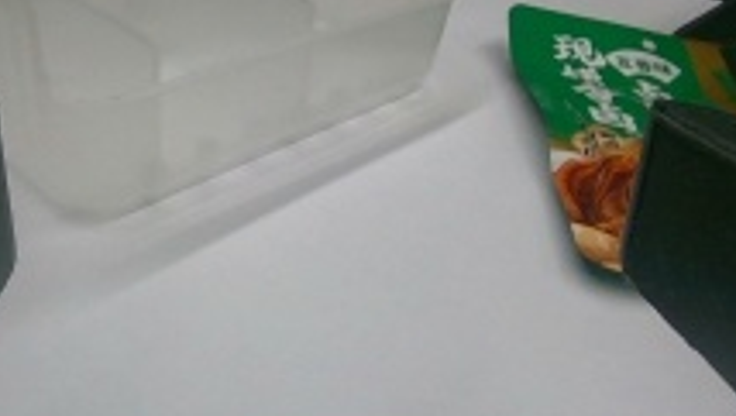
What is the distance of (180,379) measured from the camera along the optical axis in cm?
20.5

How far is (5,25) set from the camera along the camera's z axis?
0.729ft

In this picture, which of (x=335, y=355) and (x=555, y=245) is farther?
(x=555, y=245)

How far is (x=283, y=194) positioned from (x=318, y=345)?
0.08 meters

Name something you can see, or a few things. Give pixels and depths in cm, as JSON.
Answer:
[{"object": "tray", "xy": [180, 18], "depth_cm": 34.2}, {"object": "pouch", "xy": [610, 135], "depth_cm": 35.4}]

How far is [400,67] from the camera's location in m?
0.36

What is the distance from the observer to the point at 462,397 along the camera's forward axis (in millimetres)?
220

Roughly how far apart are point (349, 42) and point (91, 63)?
10.9 cm

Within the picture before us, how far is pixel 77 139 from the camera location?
23.4cm

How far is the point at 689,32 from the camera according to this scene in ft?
1.51

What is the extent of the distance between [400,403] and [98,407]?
82 millimetres

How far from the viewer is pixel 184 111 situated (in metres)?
0.25

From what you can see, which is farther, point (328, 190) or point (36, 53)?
point (328, 190)

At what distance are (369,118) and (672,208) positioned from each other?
0.27 m

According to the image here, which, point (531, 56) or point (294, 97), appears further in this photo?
point (531, 56)

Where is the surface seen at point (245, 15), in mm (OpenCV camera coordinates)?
(-53, -83, 315)

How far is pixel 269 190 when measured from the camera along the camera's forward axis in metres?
0.29

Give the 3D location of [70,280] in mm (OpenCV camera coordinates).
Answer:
(-95, 23, 230)
